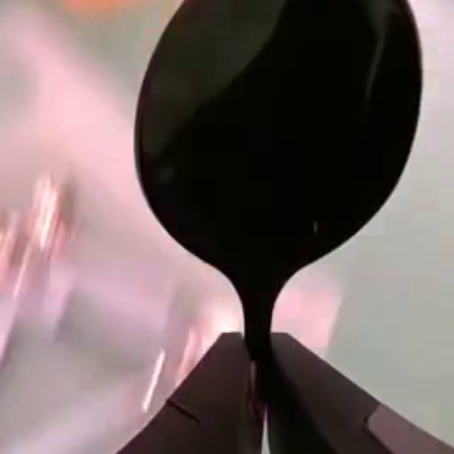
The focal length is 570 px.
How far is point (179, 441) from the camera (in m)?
0.065
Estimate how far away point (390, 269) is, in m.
0.290
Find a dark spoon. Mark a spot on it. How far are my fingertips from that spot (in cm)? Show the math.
Where the fingertips would meet: at (268, 368), depth ≈ 10.9 cm
Dark spoon: at (276, 115), depth ≈ 8.3 cm
Ahead = object depth - fingertip depth = 8.3 - 10.9 = -2.6 cm
Right of the fingertips ≈ -0.1 cm
Down from the fingertips ≈ -4.2 cm
Total distance = sqrt(ahead^2 + right^2 + down^2) = sqrt((-2.6)^2 + (-0.1)^2 + (-4.2)^2) = 4.9 cm
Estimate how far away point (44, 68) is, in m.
0.362
